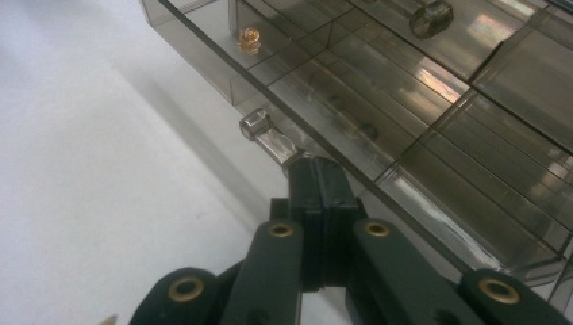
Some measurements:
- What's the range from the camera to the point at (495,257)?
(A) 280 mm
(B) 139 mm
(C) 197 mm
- B
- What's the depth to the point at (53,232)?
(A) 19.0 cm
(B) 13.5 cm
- B
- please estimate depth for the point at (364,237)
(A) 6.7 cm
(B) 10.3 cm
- A
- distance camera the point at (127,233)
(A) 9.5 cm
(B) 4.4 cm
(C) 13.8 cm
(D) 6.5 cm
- C
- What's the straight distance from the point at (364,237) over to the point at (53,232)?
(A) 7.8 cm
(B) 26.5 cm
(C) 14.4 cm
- C
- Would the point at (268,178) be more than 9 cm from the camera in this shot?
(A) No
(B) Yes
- B
